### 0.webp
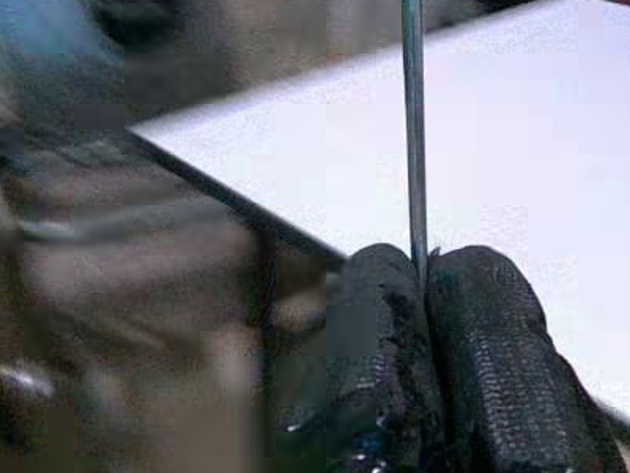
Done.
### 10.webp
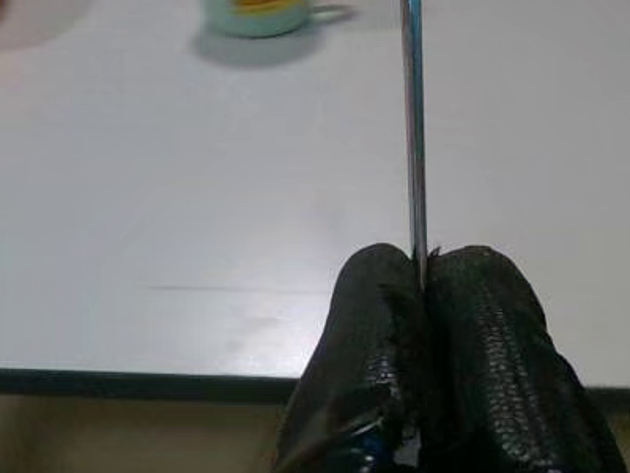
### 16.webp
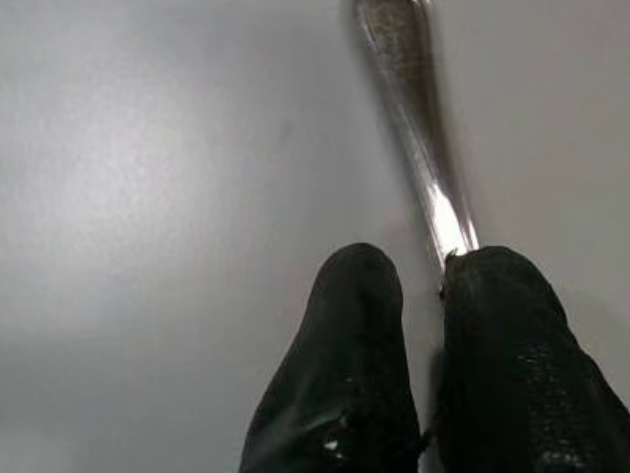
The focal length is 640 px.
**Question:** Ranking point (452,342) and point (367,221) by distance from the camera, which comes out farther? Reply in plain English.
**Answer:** Of the pair point (452,342) and point (367,221), the one farther out is point (367,221).

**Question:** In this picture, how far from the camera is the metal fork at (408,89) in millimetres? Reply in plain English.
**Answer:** The distance between the lens and the metal fork at (408,89) is 121 millimeters.

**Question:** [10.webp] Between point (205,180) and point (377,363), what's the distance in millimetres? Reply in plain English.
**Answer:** Point (205,180) and point (377,363) are 257 millimeters apart.

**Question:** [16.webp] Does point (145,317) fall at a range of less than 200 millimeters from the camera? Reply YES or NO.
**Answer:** YES

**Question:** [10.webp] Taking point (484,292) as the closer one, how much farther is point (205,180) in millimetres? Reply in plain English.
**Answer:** With point (484,292) set to zero depth, point (205,180) sits at 236 millimeters.

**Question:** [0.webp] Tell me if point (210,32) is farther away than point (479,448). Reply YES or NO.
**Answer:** YES

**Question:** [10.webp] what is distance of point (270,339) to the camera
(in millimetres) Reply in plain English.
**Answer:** Point (270,339) lies at roughly 236 millimeters from the camera.

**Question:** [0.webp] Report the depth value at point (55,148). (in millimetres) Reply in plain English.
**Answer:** The camera is separated from point (55,148) by 888 millimeters.

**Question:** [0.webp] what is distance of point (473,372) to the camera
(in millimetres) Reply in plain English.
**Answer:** Point (473,372) is at a depth of 65 millimeters.

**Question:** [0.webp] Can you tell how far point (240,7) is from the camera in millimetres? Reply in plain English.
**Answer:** In camera coordinates, point (240,7) has a depth of 808 millimeters.

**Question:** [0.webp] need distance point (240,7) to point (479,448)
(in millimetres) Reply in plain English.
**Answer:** The Euclidean distance from point (240,7) to point (479,448) measures 816 millimeters.

